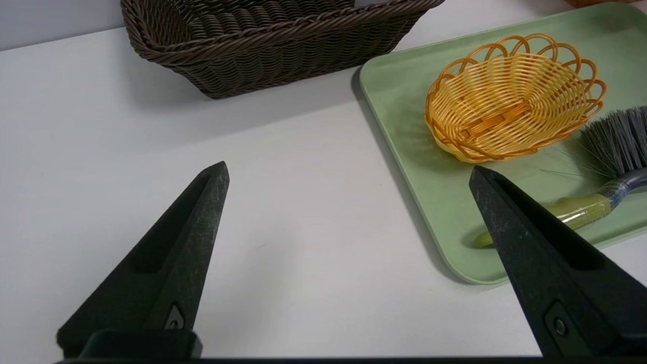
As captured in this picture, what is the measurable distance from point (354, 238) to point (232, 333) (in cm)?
12.9

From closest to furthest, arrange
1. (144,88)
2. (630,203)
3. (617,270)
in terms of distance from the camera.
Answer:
(617,270), (630,203), (144,88)

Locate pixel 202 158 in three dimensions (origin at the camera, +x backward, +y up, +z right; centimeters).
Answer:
(-33.3, 2.5, -12.3)

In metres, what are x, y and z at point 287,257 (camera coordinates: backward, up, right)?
(-0.288, -0.065, -0.031)

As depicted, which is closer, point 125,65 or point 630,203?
point 630,203

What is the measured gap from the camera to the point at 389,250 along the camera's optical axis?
29.0 centimetres

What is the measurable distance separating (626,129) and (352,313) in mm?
301

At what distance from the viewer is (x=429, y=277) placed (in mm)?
280

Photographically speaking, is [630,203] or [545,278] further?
[630,203]

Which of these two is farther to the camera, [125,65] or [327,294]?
[125,65]

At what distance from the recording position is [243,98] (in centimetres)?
36.8

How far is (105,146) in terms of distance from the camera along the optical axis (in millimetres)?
341

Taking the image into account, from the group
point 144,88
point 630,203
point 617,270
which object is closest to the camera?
point 617,270

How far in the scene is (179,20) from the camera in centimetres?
38.2

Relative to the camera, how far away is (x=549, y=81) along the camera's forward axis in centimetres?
33.7

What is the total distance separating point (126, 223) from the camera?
303 millimetres

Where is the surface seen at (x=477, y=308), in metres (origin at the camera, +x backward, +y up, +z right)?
(-0.268, -0.103, 0.128)

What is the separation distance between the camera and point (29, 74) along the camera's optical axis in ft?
1.270

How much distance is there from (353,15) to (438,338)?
0.279 meters

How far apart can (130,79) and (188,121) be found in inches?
4.01

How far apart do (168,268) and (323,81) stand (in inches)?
13.23

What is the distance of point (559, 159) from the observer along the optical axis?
329 mm

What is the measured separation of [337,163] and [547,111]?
0.223m
